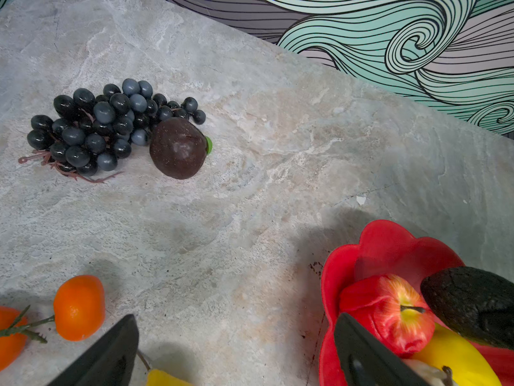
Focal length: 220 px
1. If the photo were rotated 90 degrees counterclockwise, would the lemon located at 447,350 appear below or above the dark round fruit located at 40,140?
above
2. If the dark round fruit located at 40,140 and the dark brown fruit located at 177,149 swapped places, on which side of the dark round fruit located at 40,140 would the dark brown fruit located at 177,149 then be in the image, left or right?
left
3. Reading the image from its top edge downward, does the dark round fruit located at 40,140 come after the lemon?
no
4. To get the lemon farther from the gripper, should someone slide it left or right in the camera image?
right
